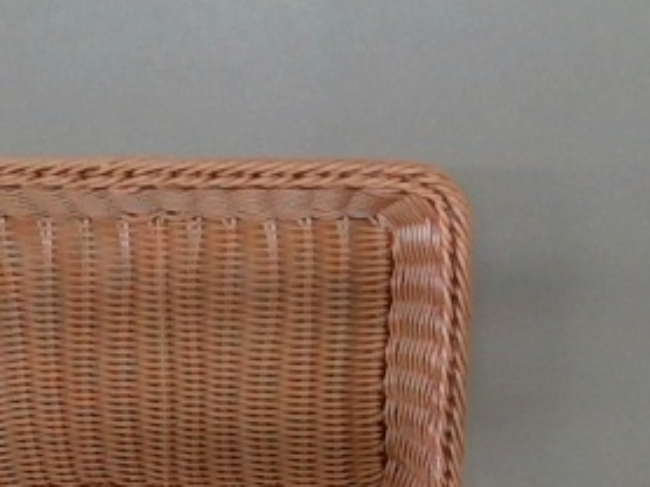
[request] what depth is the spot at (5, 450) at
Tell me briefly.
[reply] Close to 545 mm.
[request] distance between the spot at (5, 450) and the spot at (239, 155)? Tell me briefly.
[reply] Somewhere around 234 mm.
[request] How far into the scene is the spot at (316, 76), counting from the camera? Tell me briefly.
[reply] Looks like 523 mm.
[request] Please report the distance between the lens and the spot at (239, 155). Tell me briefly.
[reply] Estimated at 528 mm.
